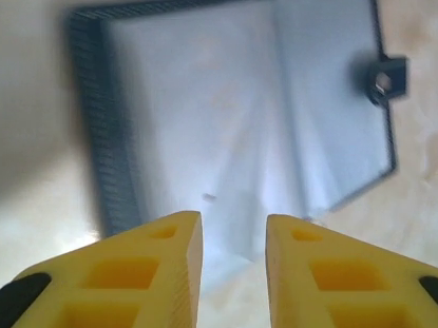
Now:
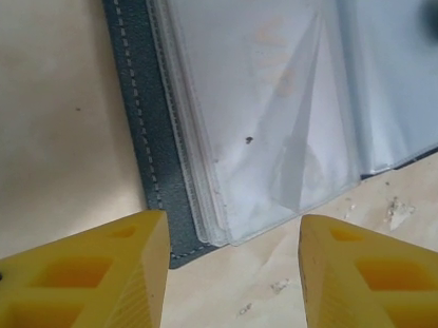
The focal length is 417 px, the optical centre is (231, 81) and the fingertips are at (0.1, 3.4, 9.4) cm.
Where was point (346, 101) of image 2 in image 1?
[289, 155]
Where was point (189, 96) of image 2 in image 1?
[156, 161]
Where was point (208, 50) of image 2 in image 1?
[172, 117]
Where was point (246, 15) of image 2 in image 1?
[204, 84]
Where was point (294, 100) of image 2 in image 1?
[247, 158]
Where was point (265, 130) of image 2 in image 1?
[222, 188]
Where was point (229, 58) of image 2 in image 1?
[190, 124]
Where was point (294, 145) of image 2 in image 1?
[246, 199]
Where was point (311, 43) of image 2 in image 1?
[260, 107]
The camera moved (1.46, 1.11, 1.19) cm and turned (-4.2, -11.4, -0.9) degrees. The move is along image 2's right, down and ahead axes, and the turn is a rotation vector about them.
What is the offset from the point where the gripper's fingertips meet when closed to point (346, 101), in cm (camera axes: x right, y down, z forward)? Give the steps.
In image 1: (289, 155)
Lens distortion: small
Corrected for the turn = (289, 155) rotated by (4.2, 11.4, 0.9) degrees = (375, 128)
Shift in x = 375 − 346 = 29 px
Pixels from centre = 375 − 231 = 144 px
Depth = (focal length × move right − pixels from centre × move ahead) / shift = (417 × 1.46 − 144 × 1.19) / 29 = (608.82 − 171.36) / 29 = 437.46 / 29 = 15.1 cm
Right of the camera = (x − centre x) × depth / focal length = (346 − 231) × 15.1 / 417 = 4.2 cm
Down from the camera = (y − centre y) × depth / focal length = (101 − 81) × 15.1 / 417 = 0.7 cm
From the fingertips = (right, down, depth) − fingertips = (4.2, 0.7, 15.1) − (0.1, 3.4, 9.4) = (4.1, -2.7, 5.7) cm
Between the fingers? no
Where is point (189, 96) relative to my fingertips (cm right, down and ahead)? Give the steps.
In image 1: (156, 161)
Lens distortion: small
Corrected for the turn = (156, 161) rotated by (4.2, 11.4, 0.9) degrees = (239, 128)
Shift in x = 239 − 189 = 50 px
Pixels from centre = 239 − 231 = 8 px
Depth = (focal length × move right − pixels from centre × move ahead) / shift = (417 × 1.46 − 8 × 1.19) / 50 = (608.82 − 9.52) / 50 = 599.3 / 50 = 12.0 cm
Right of the camera = (x − centre x) × depth / focal length = (189 − 231) × 12.0 / 417 = -1.2 cm
Down from the camera = (y − centre y) × depth / focal length = (96 − 81) × 12.0 / 417 = 0.4 cm
From the fingertips = (right, down, depth) − fingertips = (-1.2, 0.4, 12.0) − (0.1, 3.4, 9.4) = (-1.3, -3.0, 2.6) cm
Between the fingers? no
